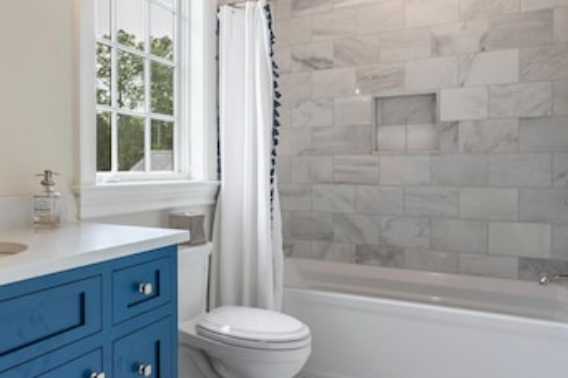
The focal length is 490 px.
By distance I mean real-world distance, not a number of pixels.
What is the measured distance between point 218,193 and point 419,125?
1.40m

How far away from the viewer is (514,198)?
3.05m

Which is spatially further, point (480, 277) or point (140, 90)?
point (480, 277)

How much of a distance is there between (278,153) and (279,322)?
1.71 m

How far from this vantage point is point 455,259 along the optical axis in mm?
3162

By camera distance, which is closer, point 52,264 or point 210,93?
point 52,264

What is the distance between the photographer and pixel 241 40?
2.53m

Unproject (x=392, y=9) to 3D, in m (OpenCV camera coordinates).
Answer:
(0.66, -1.14, 3.22)

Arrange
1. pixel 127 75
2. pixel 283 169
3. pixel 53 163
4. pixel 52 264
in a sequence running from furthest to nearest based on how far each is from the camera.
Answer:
pixel 283 169 → pixel 127 75 → pixel 53 163 → pixel 52 264

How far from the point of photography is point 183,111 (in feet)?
8.37

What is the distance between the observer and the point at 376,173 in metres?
3.31

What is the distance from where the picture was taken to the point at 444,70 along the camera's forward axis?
3.13 metres

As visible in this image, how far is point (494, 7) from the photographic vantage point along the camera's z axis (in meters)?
3.03

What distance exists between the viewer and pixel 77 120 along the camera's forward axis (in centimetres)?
167

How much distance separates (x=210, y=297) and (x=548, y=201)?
6.32 ft

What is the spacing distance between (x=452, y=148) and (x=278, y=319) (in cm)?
168

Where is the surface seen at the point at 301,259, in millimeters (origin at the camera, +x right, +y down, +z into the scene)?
(97, 469, 3395)

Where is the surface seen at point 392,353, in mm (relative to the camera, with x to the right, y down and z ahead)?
(483, 763, 2442)

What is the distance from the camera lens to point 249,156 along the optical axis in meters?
2.52

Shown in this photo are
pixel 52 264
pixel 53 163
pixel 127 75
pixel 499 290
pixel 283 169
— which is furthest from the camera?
pixel 283 169

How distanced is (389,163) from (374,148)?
136 mm

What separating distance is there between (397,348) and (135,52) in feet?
6.09

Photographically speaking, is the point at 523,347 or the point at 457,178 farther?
the point at 457,178
